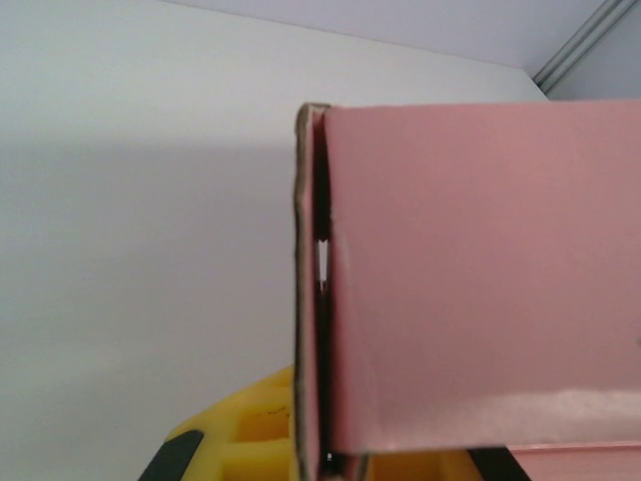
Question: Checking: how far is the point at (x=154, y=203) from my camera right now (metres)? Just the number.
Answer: 0.262

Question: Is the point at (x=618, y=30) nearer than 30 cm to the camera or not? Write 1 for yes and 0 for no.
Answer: 0

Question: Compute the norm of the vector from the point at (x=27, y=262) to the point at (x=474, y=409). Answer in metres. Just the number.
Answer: 0.240

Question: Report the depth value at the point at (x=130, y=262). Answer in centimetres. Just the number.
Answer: 23.4

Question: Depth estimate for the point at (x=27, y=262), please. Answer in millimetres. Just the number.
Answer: 211

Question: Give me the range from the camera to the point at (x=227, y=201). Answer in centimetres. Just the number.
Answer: 28.7

